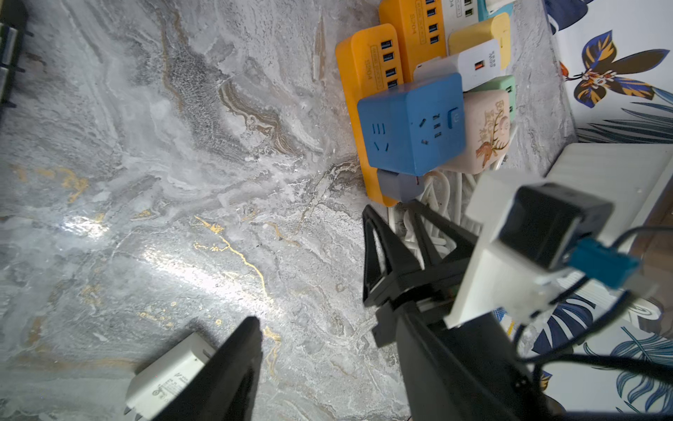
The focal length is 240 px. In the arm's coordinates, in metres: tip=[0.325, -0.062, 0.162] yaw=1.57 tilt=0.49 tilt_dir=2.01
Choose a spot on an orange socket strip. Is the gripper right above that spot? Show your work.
Orange socket strip: at (368, 54)
Where the gripper would land: (261, 214)
Gap right in the picture: about 0.096 m
Gap up in the picture: about 0.133 m
Picture right, in the arm's axes = (cos(yaw), sin(yaw)) = (cos(1.57), sin(1.57)) = (0.001, 1.000)
Picture up, in the arm's axes = (-sin(yaw), cos(yaw)) = (-1.000, 0.001)
Move = gap right * picture right + gap up * picture up = 0.096 * (0.001, 1.000) + 0.133 * (-1.000, 0.001) = (-0.133, 0.096) m
Goal = tip + move = (0.325, -0.062) + (-0.133, 0.096) = (0.192, 0.034) m
Length of the move = sqrt((-0.133)^2 + 0.096^2) = 0.164 m
Lined up (within 0.02 m)? 0.164 >= 0.02, so no
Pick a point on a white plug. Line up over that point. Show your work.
White plug: at (475, 62)
Where the gripper would land: (261, 214)
Gap right in the picture: about 0.164 m
Gap up in the picture: about 0.124 m
Picture right, in the arm's axes = (cos(yaw), sin(yaw)) = (cos(1.57), sin(1.57)) = (0.001, 1.000)
Picture up, in the arm's axes = (-sin(yaw), cos(yaw)) = (-1.000, 0.001)
Move = gap right * picture right + gap up * picture up = 0.164 * (0.001, 1.000) + 0.124 * (-1.000, 0.001) = (-0.124, 0.164) m
Goal = tip + move = (0.325, -0.062) + (-0.124, 0.164) = (0.201, 0.102) m
Length of the move = sqrt((-0.124)^2 + 0.164^2) = 0.206 m
Lined up before moving (within 0.02 m)? 0.206 >= 0.02, so no
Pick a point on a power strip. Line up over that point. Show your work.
Power strip: at (417, 18)
Where the gripper would land: (261, 214)
Gap right in the picture: about 0.147 m
Gap up in the picture: about 0.167 m
Picture right, in the arm's axes = (cos(yaw), sin(yaw)) = (cos(1.57), sin(1.57)) = (0.001, 1.000)
Picture up, in the arm's axes = (-sin(yaw), cos(yaw)) = (-1.000, 0.001)
Move = gap right * picture right + gap up * picture up = 0.147 * (0.001, 1.000) + 0.167 * (-1.000, 0.001) = (-0.167, 0.147) m
Goal = tip + move = (0.325, -0.062) + (-0.167, 0.147) = (0.158, 0.085) m
Length of the move = sqrt((-0.167)^2 + 0.147^2) = 0.222 m
Lined up before moving (within 0.02 m)? 0.222 >= 0.02, so no
